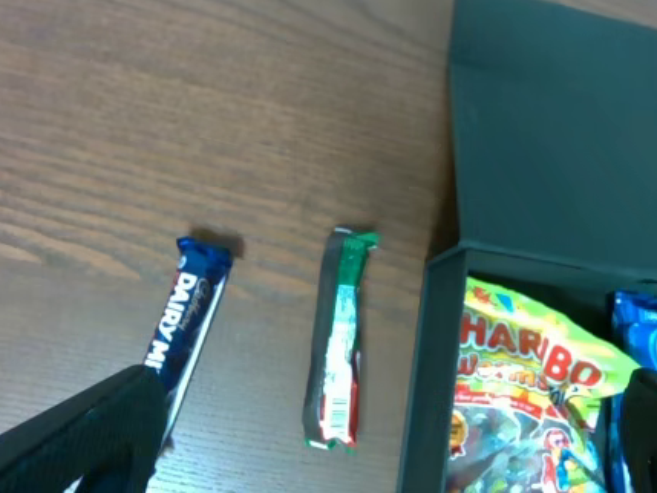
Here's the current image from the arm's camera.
1. How much more forward travel do the fingers need to be level with the green packet at pixel (334, 354) in cm?
Approx. 16.7 cm.
2. Looking at the image, is the green packet at pixel (334, 354) situated on the gripper's left or right?
Left.
